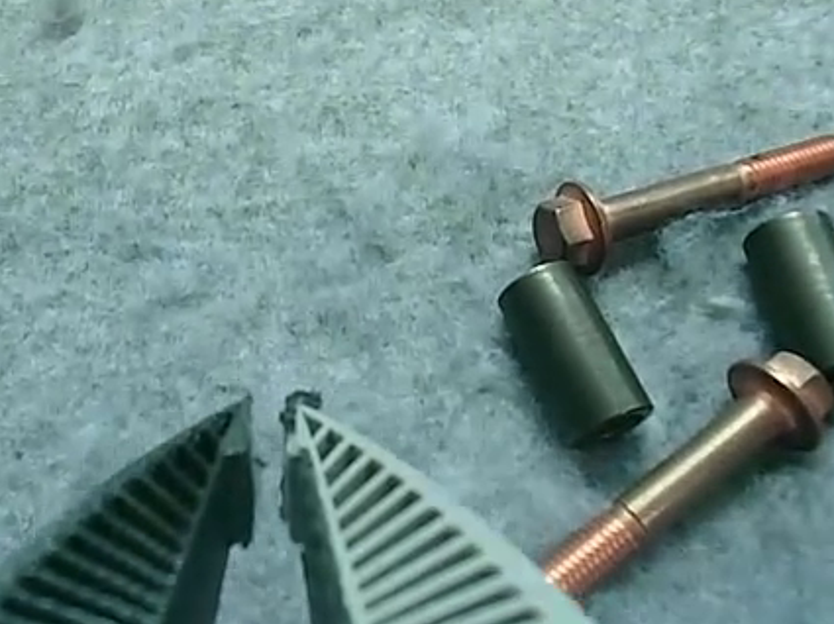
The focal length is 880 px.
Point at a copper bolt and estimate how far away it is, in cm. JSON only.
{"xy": [783, 399], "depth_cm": 16.8}
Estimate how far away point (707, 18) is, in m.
0.231
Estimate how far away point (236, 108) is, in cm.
22.9
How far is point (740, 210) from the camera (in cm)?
20.1
